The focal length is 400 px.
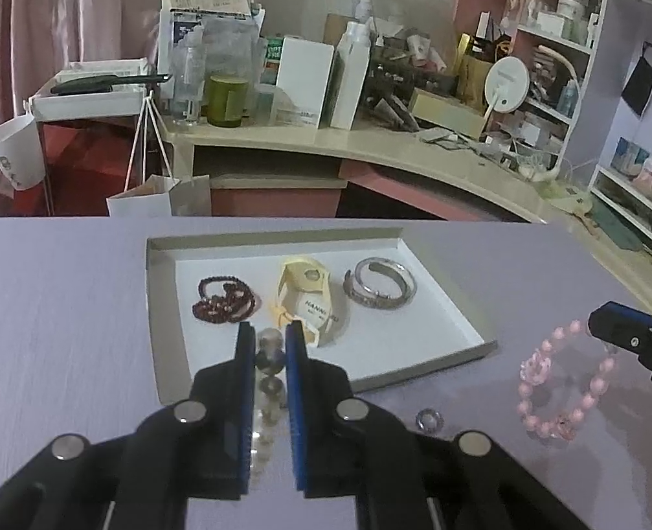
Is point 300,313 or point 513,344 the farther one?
point 513,344

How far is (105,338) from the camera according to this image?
28.5 centimetres

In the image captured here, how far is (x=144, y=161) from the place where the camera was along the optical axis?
2.106ft

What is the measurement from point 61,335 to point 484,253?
522 mm

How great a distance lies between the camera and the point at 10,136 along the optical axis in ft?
1.467

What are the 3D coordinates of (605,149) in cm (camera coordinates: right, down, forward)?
(84.1, -31.3, 92.5)

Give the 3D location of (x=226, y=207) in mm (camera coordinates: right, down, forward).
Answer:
(-204, -120, 801)

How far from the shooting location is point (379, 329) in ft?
1.220

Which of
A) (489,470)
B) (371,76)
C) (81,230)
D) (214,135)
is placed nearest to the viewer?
(489,470)

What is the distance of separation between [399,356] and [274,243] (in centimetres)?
17.6

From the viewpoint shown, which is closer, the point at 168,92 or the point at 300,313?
the point at 300,313

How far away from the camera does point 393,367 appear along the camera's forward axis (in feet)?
1.108

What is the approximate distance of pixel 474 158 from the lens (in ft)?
3.105

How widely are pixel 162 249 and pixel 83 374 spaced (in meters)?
0.155

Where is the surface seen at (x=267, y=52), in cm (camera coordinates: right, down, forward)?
(-11.5, -45.0, 75.4)

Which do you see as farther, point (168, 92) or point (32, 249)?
point (168, 92)

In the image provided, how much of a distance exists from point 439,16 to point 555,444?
125.6cm

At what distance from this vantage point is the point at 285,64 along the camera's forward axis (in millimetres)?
753

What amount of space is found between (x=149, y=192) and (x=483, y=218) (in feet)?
2.244

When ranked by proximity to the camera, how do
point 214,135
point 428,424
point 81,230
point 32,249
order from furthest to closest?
point 214,135 > point 81,230 > point 32,249 > point 428,424

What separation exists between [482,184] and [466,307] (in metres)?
0.506

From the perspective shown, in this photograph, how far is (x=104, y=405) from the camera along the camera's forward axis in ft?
0.788

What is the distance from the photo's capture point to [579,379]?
368mm
